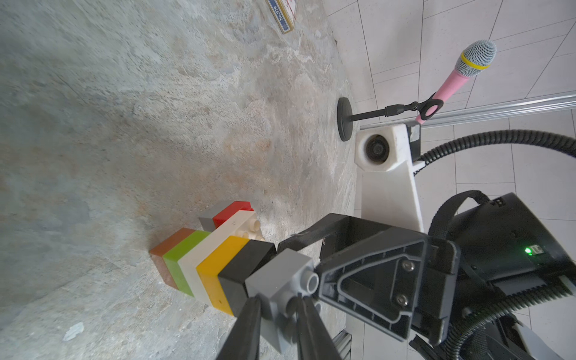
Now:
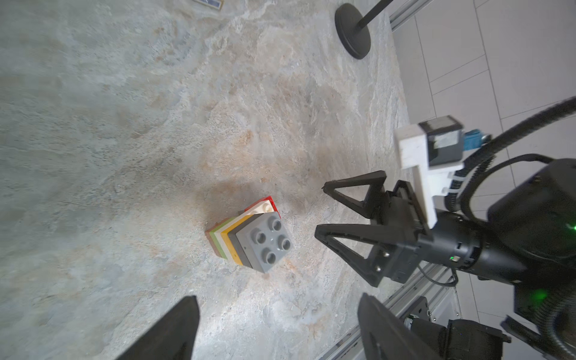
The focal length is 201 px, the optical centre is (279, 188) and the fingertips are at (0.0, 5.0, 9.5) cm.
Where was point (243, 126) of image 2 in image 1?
[267, 133]
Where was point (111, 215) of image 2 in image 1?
[112, 135]
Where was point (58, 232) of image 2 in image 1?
[25, 110]
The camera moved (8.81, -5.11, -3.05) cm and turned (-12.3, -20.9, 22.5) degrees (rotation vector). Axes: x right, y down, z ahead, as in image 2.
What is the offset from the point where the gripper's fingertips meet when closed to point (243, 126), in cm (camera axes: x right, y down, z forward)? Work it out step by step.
In image 1: (267, 133)
Lens distortion: small
With the camera's turn undone = (267, 133) rotated by (12.3, 20.9, -22.5) degrees = (310, 76)
Shift in x = 310 - 243 = 67 px
Pixels from centre = 310 - 279 = 31 px
Depth = (focal length * move right - pixels from centre * move ahead) / shift = (201 * 8.81 - 31 * (-3.05)) / 67 = (1770.81 - (-94.55)) / 67 = 1865.36 / 67 = 27.8 cm
Right of the camera: about -5.0 cm
Down from the camera: about -8.1 cm
From the fingertips = (right, down, depth) - fingertips = (-5.0, -8.1, 27.8) - (0.0, 5.0, 9.5) = (-5.0, -13.1, 18.3) cm
Between the fingers? no
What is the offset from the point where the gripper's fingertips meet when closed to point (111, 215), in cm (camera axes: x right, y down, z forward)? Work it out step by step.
In image 1: (112, 135)
Lens distortion: small
With the camera's turn undone = (112, 135) rotated by (12.3, 20.9, -22.5) degrees = (192, 149)
Shift in x = 192 - 111 = 81 px
Pixels from centre = 192 - 279 = -87 px
Depth = (focal length * move right - pixels from centre * move ahead) / shift = (201 * 8.81 - (-87) * (-3.05)) / 81 = (1770.81 - 265.35) / 81 = 1505.46 / 81 = 18.6 cm
Right of the camera: about -15.6 cm
Down from the camera: about 2.3 cm
From the fingertips = (right, down, depth) - fingertips = (-15.6, 2.3, 18.6) - (0.0, 5.0, 9.5) = (-15.6, -2.7, 9.1) cm
Between the fingers? no
